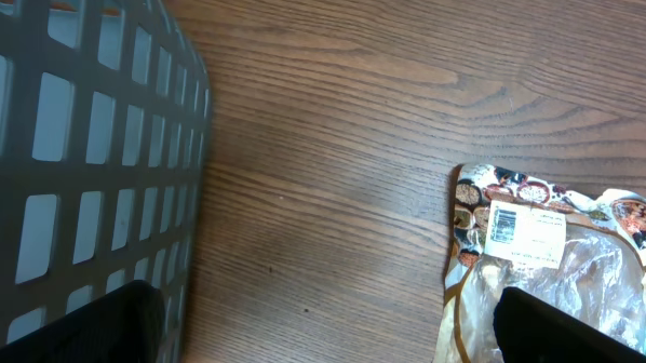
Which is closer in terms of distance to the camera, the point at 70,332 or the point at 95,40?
the point at 70,332

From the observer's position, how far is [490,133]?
0.28 metres

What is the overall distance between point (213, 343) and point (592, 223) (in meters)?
0.31

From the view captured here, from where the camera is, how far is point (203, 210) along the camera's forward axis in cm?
30.0

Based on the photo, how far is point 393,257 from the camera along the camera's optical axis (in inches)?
11.37

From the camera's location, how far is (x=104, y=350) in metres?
0.08

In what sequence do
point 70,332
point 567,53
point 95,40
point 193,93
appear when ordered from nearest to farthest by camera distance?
point 70,332
point 95,40
point 193,93
point 567,53

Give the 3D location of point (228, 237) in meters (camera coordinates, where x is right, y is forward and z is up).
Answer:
(-0.080, 0.299, -0.047)

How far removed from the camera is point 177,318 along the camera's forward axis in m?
0.26

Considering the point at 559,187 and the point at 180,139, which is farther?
the point at 559,187

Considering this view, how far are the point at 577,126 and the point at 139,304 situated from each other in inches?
12.78

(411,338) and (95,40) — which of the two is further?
(411,338)

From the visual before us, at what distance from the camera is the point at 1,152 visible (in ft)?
0.30

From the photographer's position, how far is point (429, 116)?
28.7 cm

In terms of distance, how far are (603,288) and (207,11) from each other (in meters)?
0.37

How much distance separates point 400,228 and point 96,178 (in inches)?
8.66

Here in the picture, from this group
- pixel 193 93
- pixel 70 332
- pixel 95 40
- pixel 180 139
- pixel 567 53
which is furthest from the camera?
pixel 567 53

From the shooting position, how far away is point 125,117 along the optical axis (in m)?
0.15

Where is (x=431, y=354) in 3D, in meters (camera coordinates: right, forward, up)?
(0.089, 0.287, -0.142)

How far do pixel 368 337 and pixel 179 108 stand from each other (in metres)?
0.23

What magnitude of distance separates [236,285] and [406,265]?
144mm

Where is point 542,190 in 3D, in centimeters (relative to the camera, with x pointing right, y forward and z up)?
(16.0, 25.2, -0.7)

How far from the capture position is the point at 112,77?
0.14 metres
